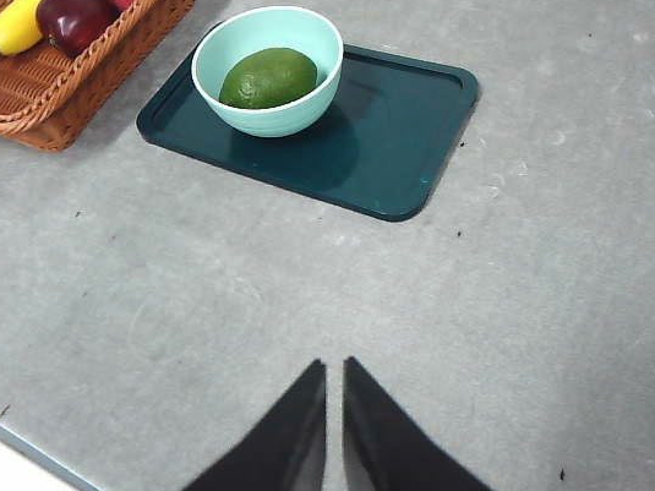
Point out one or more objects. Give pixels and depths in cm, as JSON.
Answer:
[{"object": "avocado", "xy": [269, 78], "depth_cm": 42.8}, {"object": "dark tray", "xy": [402, 135], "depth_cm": 44.8}, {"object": "teal bowl", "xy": [285, 107], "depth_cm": 40.1}]

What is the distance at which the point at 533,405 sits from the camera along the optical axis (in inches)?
12.85

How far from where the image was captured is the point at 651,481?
297 mm

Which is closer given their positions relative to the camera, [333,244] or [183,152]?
[333,244]

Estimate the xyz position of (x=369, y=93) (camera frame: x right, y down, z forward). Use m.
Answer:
(0.036, -0.132, 0.479)

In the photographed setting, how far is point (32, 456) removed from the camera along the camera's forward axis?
13.74 inches

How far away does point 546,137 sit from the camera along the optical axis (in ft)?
1.42

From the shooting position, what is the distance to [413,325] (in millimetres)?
363

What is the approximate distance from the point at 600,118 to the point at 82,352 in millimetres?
424

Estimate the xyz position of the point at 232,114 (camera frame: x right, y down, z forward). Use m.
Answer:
(-0.070, -0.096, 0.406)

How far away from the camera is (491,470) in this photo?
311mm

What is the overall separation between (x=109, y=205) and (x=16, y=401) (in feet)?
0.53

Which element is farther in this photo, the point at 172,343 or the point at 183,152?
the point at 183,152

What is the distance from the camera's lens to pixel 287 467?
79mm

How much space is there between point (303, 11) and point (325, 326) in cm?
25.4

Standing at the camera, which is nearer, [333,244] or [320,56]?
[333,244]

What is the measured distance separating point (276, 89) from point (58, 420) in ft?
0.91

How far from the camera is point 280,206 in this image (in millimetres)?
430
